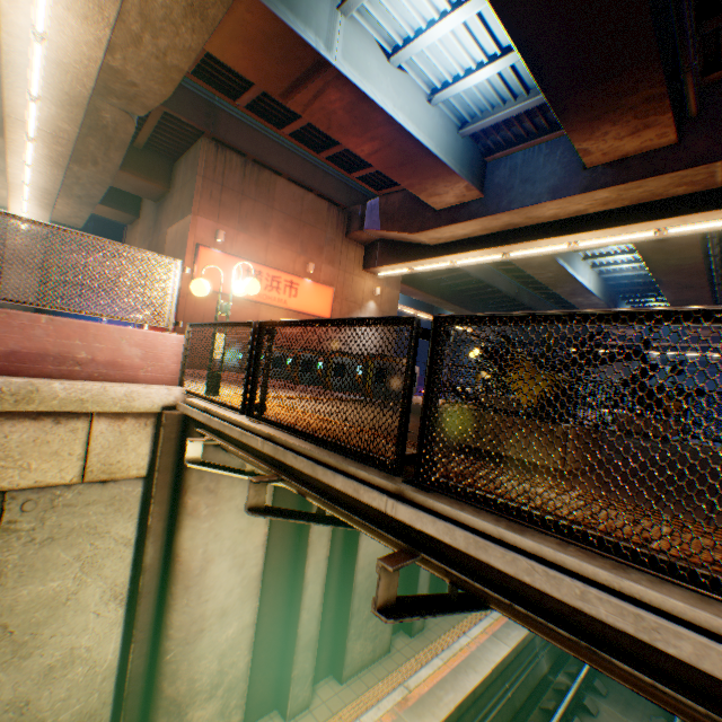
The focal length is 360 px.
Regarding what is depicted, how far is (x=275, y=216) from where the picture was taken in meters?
16.0

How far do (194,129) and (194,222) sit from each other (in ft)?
13.3

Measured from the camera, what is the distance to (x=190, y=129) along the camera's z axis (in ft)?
46.9

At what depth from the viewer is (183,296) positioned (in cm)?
1359

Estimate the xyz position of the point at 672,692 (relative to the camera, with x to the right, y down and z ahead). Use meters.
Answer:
(1.34, 1.42, 1.55)

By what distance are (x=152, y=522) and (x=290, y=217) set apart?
14.2 meters

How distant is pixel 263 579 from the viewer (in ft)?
22.6

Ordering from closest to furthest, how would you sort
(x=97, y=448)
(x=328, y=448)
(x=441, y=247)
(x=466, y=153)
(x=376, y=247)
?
(x=328, y=448) → (x=97, y=448) → (x=466, y=153) → (x=441, y=247) → (x=376, y=247)

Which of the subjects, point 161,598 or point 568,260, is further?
point 568,260

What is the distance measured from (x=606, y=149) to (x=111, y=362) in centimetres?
1298

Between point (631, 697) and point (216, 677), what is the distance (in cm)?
1163

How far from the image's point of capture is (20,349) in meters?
4.81

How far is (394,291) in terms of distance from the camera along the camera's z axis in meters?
21.7

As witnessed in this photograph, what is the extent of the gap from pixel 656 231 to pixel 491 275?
19.0 m

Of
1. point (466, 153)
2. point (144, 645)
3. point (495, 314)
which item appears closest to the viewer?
point (495, 314)

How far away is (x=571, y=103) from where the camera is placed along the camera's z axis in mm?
8609

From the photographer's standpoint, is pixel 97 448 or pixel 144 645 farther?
pixel 144 645

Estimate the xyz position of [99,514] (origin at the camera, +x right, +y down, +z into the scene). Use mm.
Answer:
(-3903, 2301, 5395)

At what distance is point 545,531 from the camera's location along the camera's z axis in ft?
6.13

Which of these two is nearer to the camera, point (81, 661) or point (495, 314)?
point (495, 314)

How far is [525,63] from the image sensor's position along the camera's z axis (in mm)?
7723

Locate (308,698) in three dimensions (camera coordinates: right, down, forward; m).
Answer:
(-1.07, 6.89, 7.36)

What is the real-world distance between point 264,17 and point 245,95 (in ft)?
16.0
